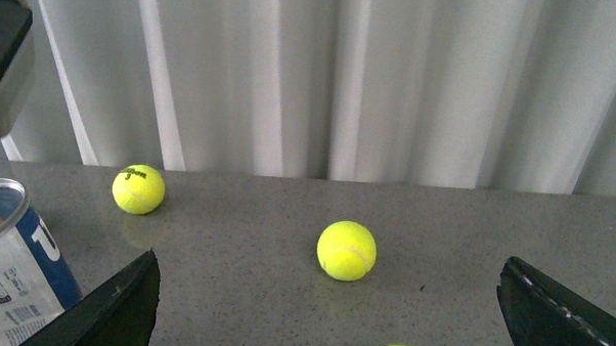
* **fingertip line-up move for the can near <18, 284>:** Left by 7.3 inches; down by 5.0 inches
* **jaw tips to the can near <18, 284> forward along the gripper's pointing direction:** 4.6 inches
